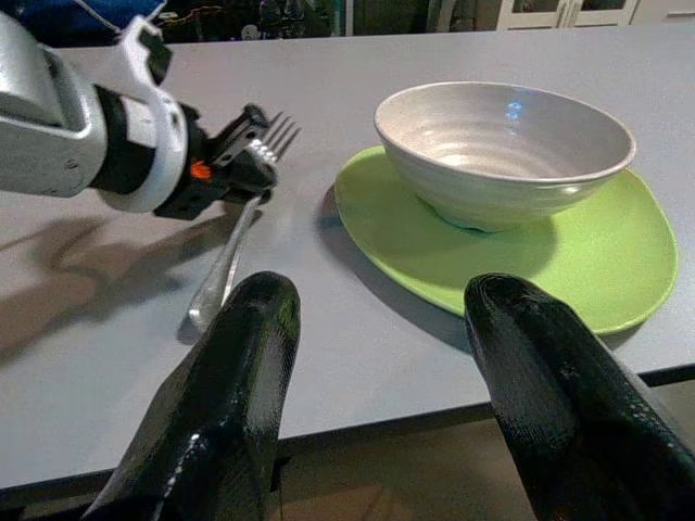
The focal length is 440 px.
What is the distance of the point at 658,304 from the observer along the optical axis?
233 mm

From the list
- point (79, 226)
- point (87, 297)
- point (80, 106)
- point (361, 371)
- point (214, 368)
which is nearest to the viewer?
point (214, 368)

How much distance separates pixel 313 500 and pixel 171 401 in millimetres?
880

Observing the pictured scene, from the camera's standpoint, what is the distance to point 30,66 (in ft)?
0.519

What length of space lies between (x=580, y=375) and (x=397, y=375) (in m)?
0.157

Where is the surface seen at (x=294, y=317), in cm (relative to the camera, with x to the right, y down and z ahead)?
(-1.2, 1.4, 9.9)

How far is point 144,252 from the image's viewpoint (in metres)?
0.284

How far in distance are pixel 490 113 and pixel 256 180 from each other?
0.612 ft

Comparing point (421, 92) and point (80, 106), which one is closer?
point (80, 106)

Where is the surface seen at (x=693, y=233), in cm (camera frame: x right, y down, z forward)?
(23.1, -1.5, 29.2)

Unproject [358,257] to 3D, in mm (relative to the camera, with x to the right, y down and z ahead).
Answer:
(8, 1, 280)

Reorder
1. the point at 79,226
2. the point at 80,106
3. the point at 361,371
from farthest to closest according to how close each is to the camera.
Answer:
the point at 79,226 → the point at 361,371 → the point at 80,106

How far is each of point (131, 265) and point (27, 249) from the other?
0.074 metres

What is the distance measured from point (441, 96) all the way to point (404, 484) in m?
0.756

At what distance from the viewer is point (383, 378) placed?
0.211 meters

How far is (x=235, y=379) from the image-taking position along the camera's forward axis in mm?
63

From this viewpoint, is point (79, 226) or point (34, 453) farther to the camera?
point (79, 226)

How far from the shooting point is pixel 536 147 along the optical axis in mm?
321

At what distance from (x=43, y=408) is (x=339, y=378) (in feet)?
0.435

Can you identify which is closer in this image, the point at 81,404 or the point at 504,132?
the point at 81,404

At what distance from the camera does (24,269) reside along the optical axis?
269 mm

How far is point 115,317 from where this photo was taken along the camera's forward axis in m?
0.240

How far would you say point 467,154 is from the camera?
0.333m
